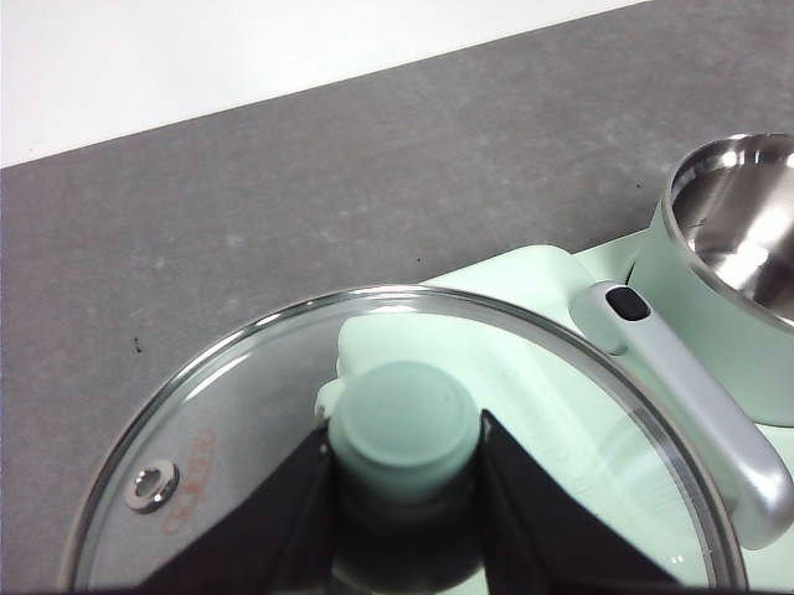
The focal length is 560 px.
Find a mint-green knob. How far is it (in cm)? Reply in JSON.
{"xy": [403, 427], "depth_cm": 9.9}
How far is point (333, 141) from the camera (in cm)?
59.1
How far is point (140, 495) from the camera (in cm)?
14.2
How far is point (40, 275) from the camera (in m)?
0.486
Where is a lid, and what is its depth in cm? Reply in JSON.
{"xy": [216, 430], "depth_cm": 15.4}
